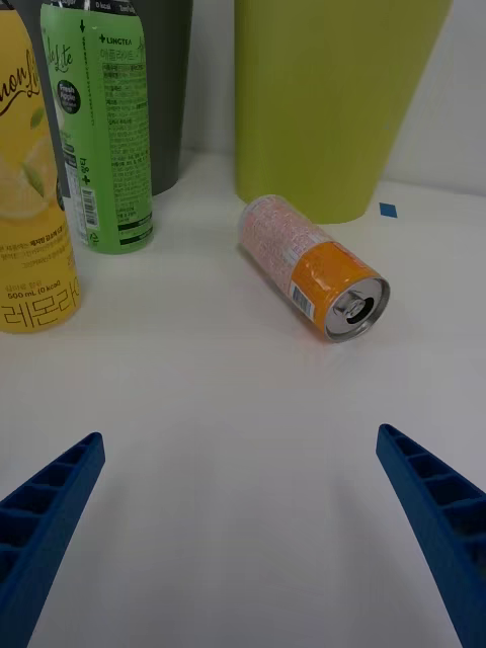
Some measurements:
Q1. Compare the surface at 24,128 with the surface at 123,388: which one is closer to the camera?
A1. surface at 24,128

Q2. Let me know whether the surface at 336,440 is farther from the camera than 400 millimetres. (Y/N)
A2. N

Q3. How far is it from the light green bin seen at 329,101 over to the surface at 168,366 in millimeters? Digits only.
A3. 263

Q4. Find the gray bin. Give the pixel, then the depth in millimeters.
A4. 171,90, 378 millimetres

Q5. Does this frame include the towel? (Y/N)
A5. N

